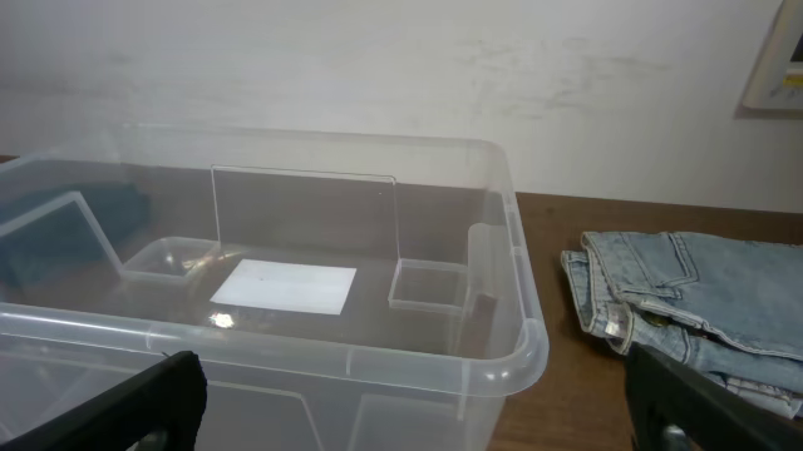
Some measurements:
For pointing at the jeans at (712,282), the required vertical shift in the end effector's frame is down.
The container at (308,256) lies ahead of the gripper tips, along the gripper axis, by 31.3 cm.
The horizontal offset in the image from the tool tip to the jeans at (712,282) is 28.0 cm to the right.
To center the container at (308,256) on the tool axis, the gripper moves 9.9 cm to the left and 14.3 cm down.
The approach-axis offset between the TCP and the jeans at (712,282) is 23.8 cm.
